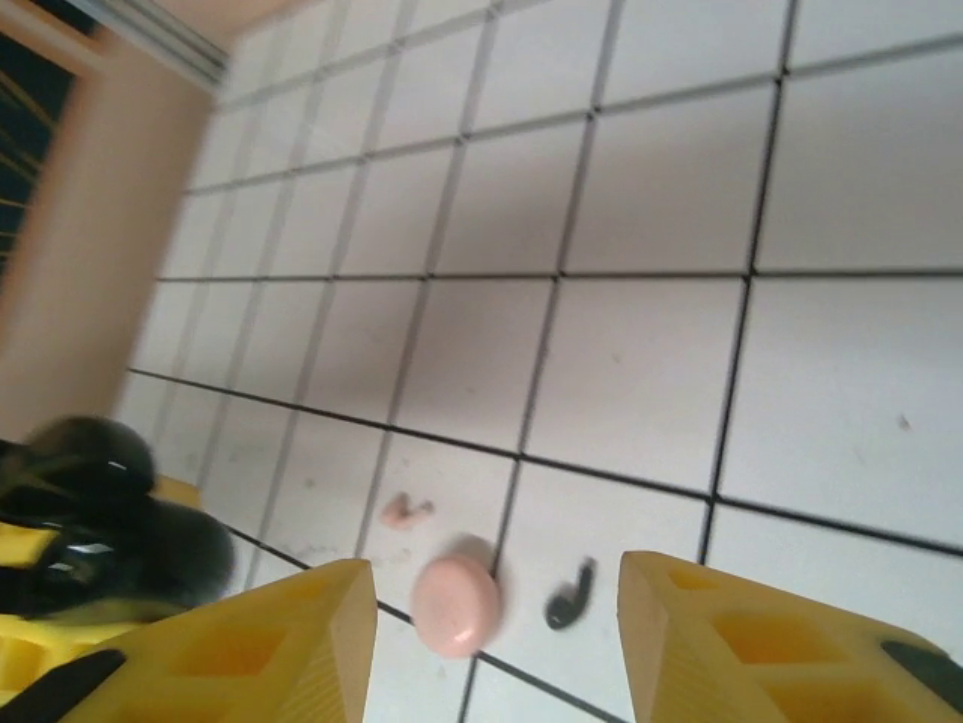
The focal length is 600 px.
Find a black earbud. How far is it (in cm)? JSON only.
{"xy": [569, 603], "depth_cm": 27.4}
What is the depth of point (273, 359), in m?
0.469
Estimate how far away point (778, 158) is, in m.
0.270
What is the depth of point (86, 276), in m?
0.651
